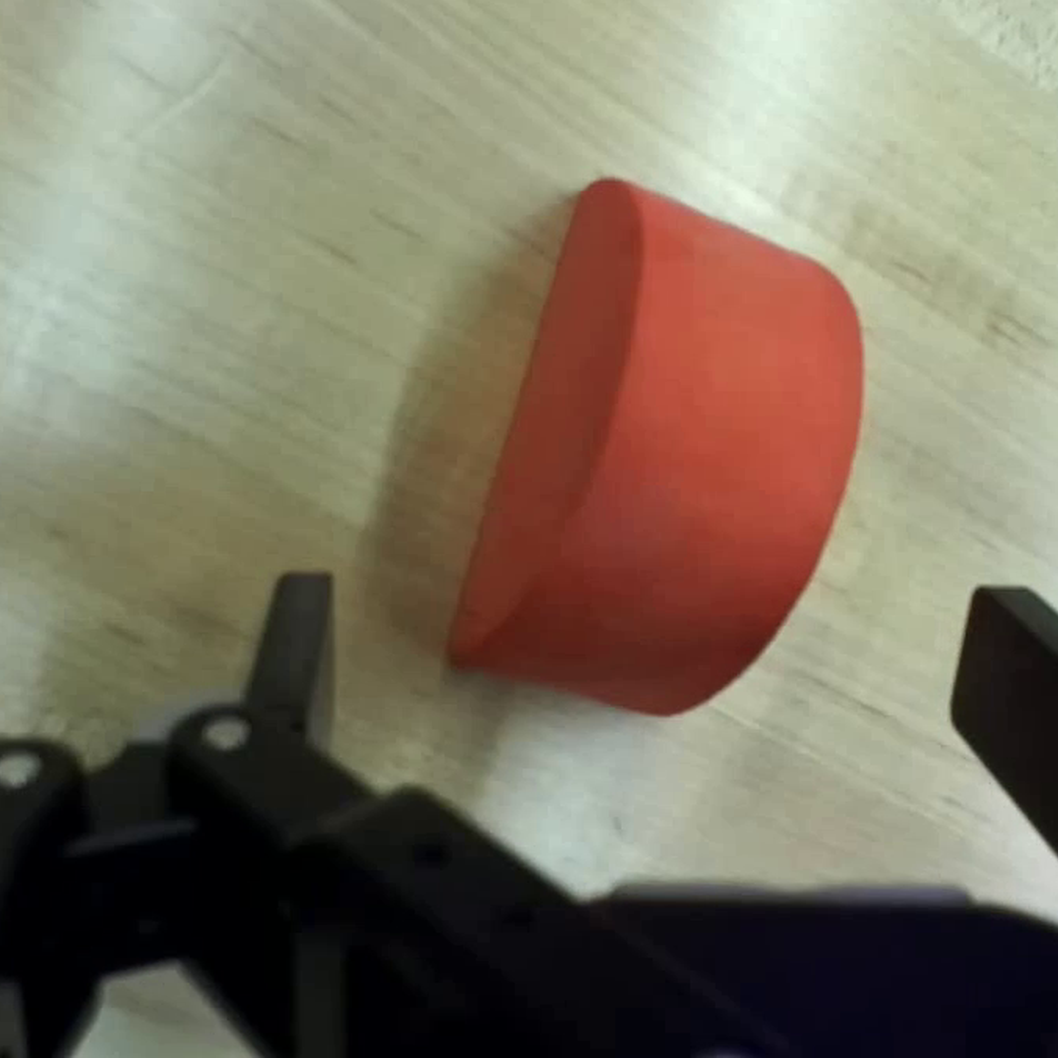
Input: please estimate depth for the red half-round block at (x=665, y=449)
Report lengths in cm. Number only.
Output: 15.0
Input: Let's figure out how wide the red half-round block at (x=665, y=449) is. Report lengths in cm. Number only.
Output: 5.3
